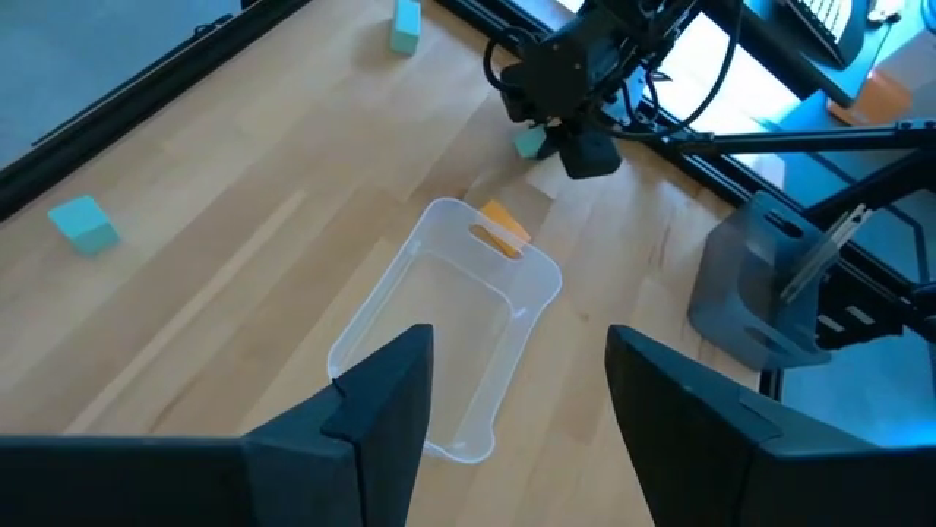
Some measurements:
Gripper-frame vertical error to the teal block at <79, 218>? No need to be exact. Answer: 0.03 m down.
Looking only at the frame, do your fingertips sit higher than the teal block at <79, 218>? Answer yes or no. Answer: No.
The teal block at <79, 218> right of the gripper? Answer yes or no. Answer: No.
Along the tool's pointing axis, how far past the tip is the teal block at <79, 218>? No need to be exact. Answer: ~0.25 m.
